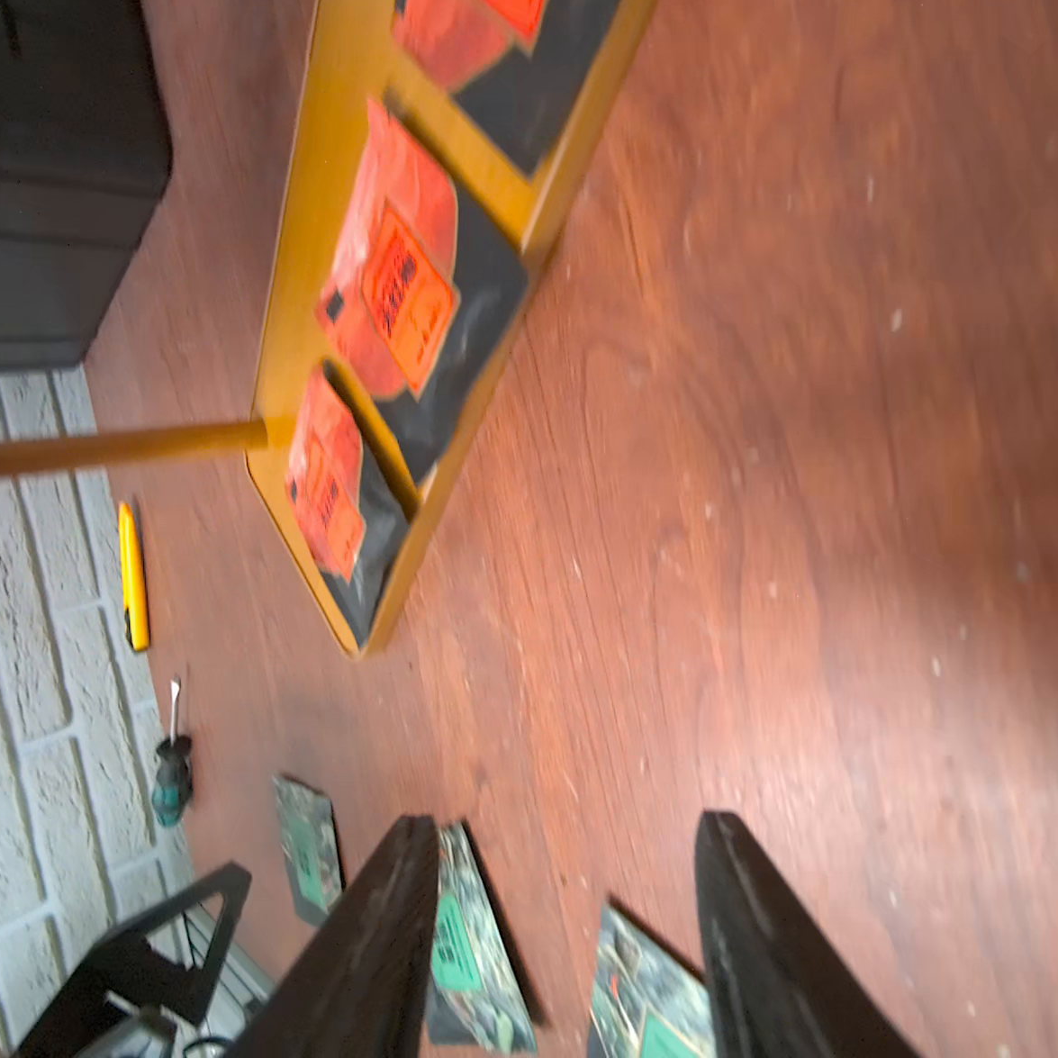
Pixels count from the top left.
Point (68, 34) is 0.04m above the work surface.
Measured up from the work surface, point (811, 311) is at 0.00m.
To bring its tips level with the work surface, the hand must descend 0.07m.
